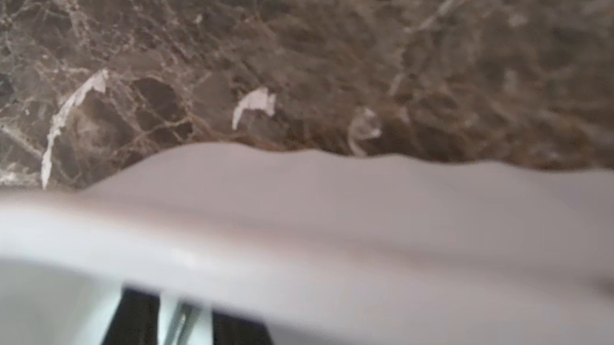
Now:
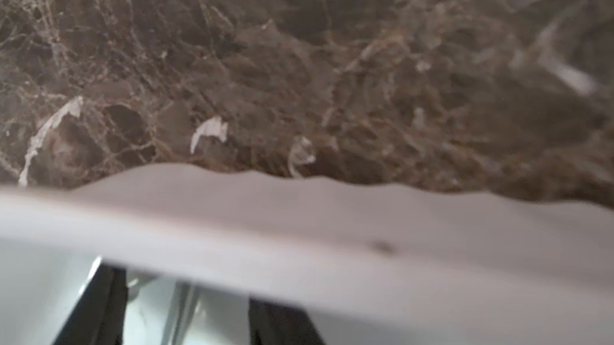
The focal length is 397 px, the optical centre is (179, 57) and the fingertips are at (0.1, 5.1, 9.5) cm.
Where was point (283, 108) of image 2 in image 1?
[341, 76]
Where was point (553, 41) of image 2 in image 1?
out of view
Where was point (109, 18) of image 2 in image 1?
out of view
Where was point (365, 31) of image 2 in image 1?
out of view
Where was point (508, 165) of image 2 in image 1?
out of view
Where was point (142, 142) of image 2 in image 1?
[176, 118]
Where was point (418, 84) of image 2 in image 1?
[510, 42]
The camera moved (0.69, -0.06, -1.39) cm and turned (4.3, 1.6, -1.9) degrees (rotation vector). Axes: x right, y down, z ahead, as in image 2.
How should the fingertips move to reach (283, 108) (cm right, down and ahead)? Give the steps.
Same point in image 1: (341, 76)
Lens distortion: small
Without the rotation = (341, 76) rotated by (-4.3, -1.6, 1.9) degrees = (328, 111)
Disparity in x = 328 - 283 = 45 px
Pixels from centre = 328 - 179 = 149 px
Depth = (focal length * move right - pixels from centre * move ahead) / disparity = (397 * 0.69 - 149 * (-1.39)) / 45 = (273.93 - (-207.11)) / 45 = 481.04 / 45 = 10.7 cm
Right of the camera = (x - centre x) * depth / focal length = (283 - 179) * 10.7 / 397 = 2.8 cm
Down from the camera = (y - centre y) * depth / focal length = (108 - 57) * 10.7 / 397 = 1.4 cm
From the fingertips = (right, down, depth) - fingertips = (2.8, 1.4, 10.7) - (0.1, 5.1, 9.5) = (2.7, -3.7, 1.2) cm
Between the fingers? no
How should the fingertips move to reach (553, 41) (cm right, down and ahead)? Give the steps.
Same point in image 1: out of view, so can't triangulate
Estimated depth ≈ 8.6 cm
Right of the camera = (x - centre x) * depth / focal length = (553 - 179) * 8.6 / 397 = 8.1 cm
Down from the camera = (y - centre y) * depth / focal length = (41 - 57) * 8.6 / 397 = -0.3 cm
From the fingertips = (right, down, depth) - fingertips = (8.1, -0.3, 8.6) - (0.1, 5.1, 9.5) = (8.0, -5.4, -0.9) cm
Between the fingers? no
